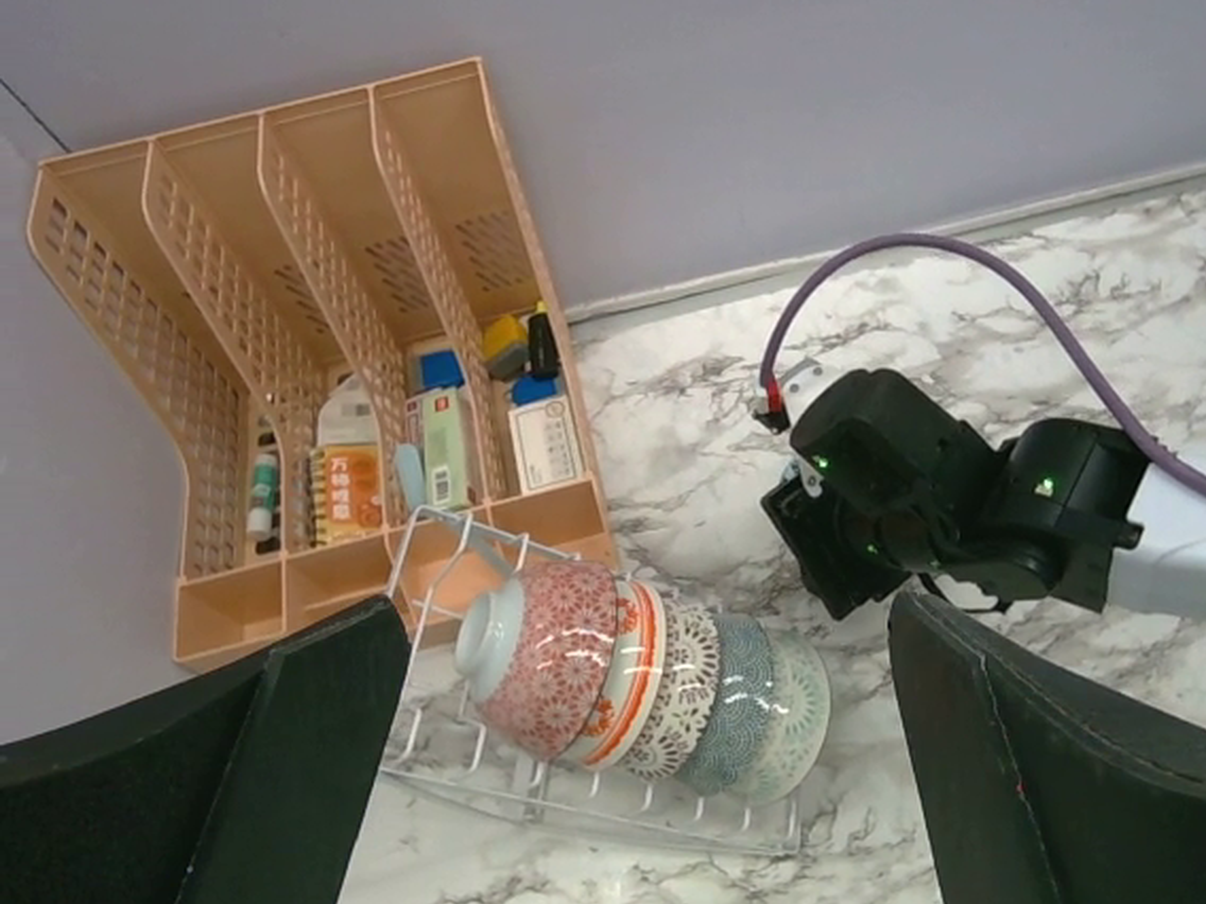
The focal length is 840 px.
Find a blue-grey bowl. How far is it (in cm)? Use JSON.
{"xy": [729, 745], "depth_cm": 47.4}
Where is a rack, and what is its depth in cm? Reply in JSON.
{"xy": [257, 257], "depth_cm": 68.9}
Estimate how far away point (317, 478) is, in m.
0.71
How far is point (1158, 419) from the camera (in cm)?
71.1
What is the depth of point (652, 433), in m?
0.75
